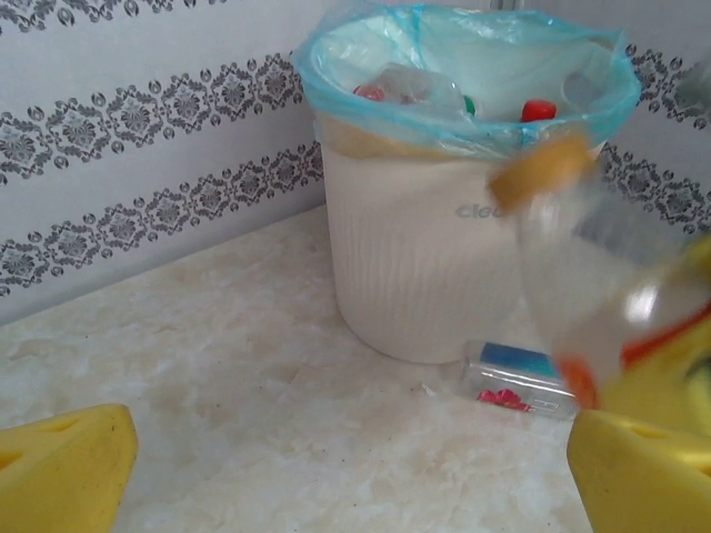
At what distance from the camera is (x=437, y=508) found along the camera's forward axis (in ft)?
1.27

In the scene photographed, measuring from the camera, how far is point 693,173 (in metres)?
0.57

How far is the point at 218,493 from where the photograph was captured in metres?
0.40

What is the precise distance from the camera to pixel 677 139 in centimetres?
57.3

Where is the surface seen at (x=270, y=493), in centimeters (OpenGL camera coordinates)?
(-7.1, -20.5, -39.8)

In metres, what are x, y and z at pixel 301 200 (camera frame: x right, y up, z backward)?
(-0.075, 0.112, -0.703)

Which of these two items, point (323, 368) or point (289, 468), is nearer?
point (289, 468)

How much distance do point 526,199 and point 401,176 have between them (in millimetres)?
152

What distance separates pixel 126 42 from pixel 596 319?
499mm

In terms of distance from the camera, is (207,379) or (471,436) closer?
(471,436)

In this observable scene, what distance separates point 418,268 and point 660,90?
464mm

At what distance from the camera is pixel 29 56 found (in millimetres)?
407

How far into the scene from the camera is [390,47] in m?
0.46

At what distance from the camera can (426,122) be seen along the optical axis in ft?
0.90

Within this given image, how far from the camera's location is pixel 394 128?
281mm

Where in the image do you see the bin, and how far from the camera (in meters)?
(411, 255), 0.367 meters

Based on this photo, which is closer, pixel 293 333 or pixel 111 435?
pixel 111 435

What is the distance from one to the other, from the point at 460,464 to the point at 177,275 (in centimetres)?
42.5
